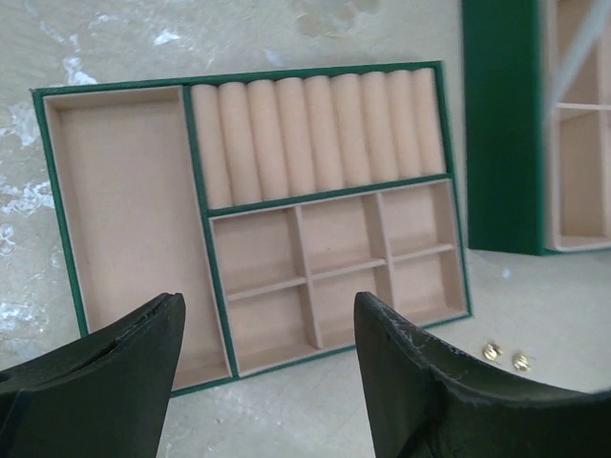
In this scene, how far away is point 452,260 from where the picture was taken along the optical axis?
258 millimetres

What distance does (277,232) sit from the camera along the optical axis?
236 millimetres

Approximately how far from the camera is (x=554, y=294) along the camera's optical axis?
304 millimetres

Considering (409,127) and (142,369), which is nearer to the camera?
(142,369)

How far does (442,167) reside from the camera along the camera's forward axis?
0.25 metres

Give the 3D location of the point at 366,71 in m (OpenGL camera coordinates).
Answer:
(0.034, 0.088, -0.230)

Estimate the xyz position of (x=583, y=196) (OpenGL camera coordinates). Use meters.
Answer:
(0.184, 0.022, -0.276)

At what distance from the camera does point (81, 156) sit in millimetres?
203

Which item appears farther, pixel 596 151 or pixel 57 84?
pixel 596 151

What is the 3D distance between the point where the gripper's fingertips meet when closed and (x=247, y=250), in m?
0.09

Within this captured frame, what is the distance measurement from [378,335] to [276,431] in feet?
0.54

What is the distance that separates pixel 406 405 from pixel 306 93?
0.578 ft

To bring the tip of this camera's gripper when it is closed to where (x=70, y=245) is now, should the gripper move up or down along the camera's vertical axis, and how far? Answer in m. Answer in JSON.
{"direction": "up", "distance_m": 0.019}

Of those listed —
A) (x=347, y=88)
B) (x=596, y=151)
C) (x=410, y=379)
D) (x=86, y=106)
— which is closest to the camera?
(x=410, y=379)

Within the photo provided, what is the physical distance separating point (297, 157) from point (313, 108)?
0.03m

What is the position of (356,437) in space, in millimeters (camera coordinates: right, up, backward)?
(32, -132, -258)

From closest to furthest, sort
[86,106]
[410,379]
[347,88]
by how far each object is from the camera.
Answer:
[410,379] < [86,106] < [347,88]

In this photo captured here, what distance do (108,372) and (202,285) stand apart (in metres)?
0.14

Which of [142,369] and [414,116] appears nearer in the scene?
[142,369]

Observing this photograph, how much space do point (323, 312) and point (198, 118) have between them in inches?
5.14

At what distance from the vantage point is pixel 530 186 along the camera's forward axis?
0.751 feet

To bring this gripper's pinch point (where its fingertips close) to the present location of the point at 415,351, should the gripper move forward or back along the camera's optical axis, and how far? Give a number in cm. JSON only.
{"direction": "back", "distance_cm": 5.8}

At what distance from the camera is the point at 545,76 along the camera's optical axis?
0.22 metres

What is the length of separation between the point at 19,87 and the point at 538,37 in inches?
10.48

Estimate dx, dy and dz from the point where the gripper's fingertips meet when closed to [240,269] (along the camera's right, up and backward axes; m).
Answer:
(-0.023, 0.004, -0.082)

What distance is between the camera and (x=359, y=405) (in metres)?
0.26

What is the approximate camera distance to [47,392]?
0.205ft
